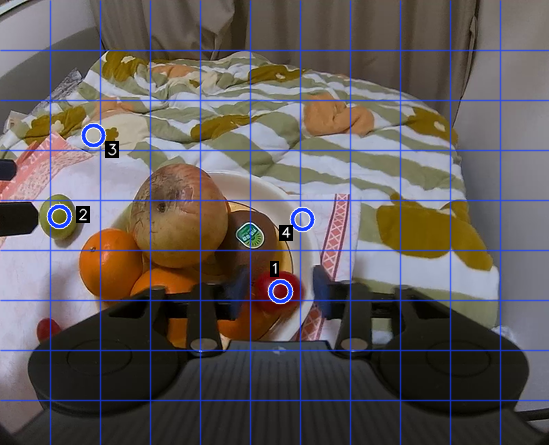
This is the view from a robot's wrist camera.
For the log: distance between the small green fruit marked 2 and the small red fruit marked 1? 26.4 centimetres
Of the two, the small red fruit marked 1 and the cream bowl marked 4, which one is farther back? the cream bowl
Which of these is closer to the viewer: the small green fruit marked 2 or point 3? the small green fruit marked 2
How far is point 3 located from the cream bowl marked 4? 82.8 centimetres
